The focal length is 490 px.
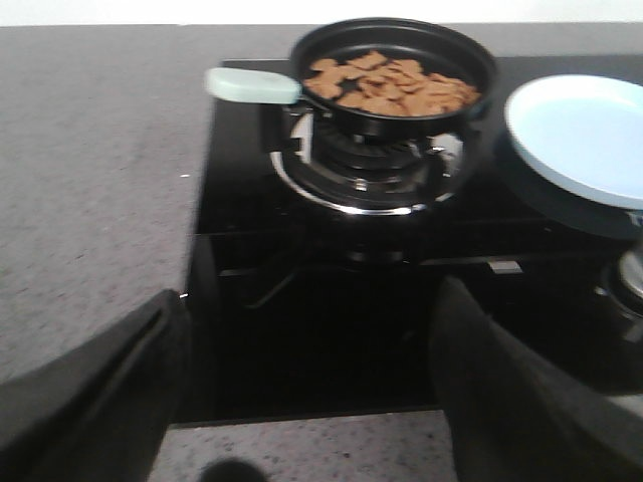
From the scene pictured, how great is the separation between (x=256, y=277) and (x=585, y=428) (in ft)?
0.95

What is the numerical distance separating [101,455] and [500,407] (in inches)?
2.55

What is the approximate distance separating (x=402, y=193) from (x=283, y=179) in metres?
0.10

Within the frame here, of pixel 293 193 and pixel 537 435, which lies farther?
pixel 293 193

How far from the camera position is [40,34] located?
0.60 metres

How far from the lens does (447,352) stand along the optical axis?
0.344 feet

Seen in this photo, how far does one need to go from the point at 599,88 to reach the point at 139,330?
1.748 ft

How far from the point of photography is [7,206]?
39.5 cm

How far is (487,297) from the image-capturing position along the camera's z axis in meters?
0.34

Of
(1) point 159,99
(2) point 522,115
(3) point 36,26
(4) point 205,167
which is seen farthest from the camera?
(3) point 36,26

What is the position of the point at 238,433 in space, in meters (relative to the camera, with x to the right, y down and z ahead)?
(-0.046, 0.117, 0.271)

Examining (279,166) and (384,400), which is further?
(279,166)

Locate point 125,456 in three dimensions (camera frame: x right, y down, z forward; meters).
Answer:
(-0.033, 0.040, 0.083)

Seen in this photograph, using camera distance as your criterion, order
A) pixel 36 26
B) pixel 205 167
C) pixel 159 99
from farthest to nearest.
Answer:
pixel 36 26
pixel 159 99
pixel 205 167

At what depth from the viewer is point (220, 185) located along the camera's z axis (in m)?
0.41

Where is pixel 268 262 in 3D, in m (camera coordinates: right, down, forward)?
(-0.039, 0.032, 0.355)

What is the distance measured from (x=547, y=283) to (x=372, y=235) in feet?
0.41

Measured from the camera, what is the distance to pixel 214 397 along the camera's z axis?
0.935 ft

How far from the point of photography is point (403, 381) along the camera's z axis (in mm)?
293

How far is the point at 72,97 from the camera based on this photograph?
50.7cm

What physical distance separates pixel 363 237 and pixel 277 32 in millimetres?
361

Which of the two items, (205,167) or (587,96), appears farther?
(587,96)

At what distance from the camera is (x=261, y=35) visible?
615 mm
